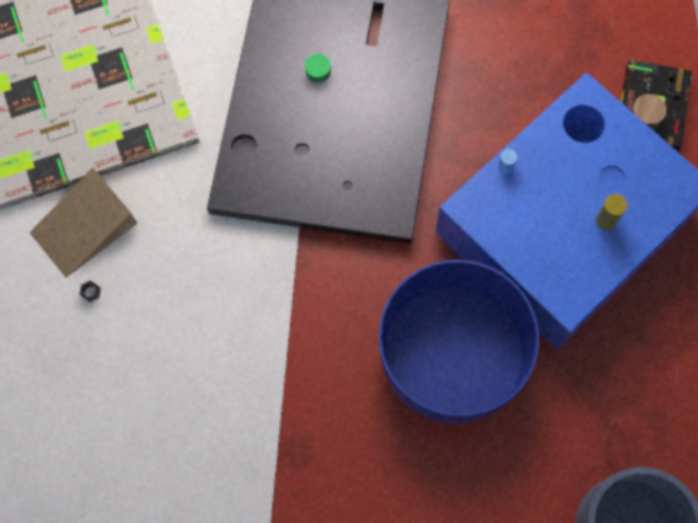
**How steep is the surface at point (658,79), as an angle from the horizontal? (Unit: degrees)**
0

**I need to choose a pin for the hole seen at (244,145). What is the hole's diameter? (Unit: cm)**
1.9

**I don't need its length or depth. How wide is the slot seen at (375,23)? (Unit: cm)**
0.9

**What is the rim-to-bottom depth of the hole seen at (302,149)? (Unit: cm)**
0.4

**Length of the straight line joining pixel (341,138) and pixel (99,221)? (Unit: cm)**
18.3

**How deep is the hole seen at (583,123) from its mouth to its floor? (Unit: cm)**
3.6

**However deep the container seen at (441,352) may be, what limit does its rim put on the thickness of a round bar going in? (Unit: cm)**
10.1

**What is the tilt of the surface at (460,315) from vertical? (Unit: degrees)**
90

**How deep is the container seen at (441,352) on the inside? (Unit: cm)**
5.1

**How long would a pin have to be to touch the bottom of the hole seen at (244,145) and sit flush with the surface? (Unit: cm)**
0.6

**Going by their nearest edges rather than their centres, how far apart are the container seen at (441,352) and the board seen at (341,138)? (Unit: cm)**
3.4

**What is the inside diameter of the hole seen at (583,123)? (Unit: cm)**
2.9

